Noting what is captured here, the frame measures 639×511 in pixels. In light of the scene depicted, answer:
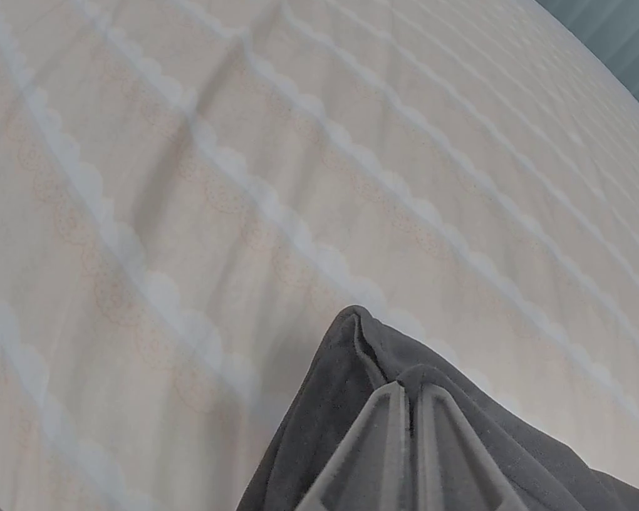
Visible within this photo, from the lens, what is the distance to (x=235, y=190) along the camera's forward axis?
18.9 centimetres

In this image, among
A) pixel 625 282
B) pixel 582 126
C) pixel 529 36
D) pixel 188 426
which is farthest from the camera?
pixel 529 36

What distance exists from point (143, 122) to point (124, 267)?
0.092m

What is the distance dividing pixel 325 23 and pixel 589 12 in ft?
4.361

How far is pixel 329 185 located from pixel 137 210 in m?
0.112

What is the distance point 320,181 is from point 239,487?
17.2cm

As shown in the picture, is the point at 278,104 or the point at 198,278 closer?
the point at 198,278

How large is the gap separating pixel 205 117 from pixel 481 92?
29.2cm

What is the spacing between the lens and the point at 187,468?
13.1 cm

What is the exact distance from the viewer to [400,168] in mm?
228

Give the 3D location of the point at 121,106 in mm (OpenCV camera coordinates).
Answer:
(-132, -90, 189)

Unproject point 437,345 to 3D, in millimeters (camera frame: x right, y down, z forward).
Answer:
(67, 55, 180)

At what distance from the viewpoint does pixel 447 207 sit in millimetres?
225

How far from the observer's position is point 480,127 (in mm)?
279

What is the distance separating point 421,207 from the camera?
0.715ft

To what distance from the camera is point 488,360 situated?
18.3 centimetres

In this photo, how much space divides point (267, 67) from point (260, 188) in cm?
11.4

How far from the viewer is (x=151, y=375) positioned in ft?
0.468

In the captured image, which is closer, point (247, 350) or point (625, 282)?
point (247, 350)

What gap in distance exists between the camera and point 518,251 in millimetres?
225

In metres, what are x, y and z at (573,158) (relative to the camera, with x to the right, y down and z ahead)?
(0.313, -0.120, 0.313)

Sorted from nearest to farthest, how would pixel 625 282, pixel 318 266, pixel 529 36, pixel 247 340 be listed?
pixel 247 340 < pixel 318 266 < pixel 625 282 < pixel 529 36

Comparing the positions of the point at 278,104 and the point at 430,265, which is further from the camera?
the point at 278,104
